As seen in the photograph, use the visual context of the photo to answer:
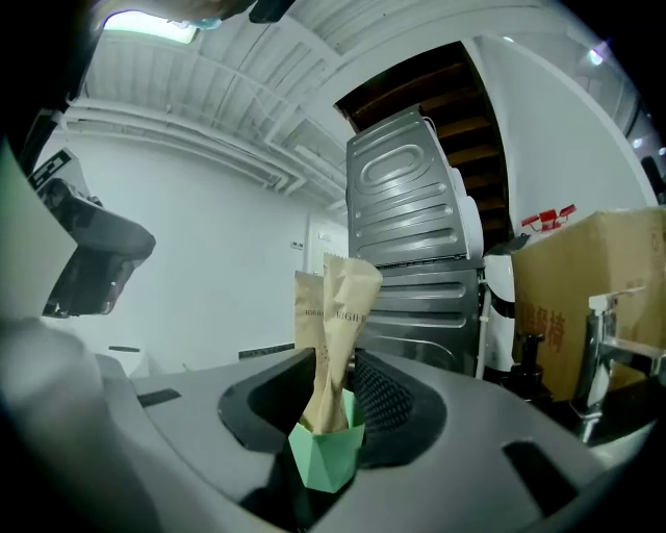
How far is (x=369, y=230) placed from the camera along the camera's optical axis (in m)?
0.653

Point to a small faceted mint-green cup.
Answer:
[324, 456]

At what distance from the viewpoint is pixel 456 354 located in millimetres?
376

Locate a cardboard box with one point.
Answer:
[567,281]

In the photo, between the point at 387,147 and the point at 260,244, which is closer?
the point at 387,147

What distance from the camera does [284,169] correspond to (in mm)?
1655

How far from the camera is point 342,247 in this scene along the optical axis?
298.5 centimetres

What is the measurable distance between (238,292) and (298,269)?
875mm

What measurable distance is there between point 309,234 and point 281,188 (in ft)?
2.626

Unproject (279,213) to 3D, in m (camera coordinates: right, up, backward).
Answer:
(-0.763, 0.767, -2.074)

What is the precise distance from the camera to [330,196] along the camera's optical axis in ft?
8.163

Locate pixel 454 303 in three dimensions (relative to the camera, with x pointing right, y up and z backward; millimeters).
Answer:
(369, -107, -408)

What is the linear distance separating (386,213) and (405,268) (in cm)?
23.8

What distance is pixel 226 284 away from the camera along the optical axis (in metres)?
1.575

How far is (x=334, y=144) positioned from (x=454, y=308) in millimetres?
2046

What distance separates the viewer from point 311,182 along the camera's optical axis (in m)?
2.066

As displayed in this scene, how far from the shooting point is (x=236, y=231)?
1.666m

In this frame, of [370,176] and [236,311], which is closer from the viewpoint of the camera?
[370,176]

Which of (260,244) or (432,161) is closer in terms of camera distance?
(432,161)
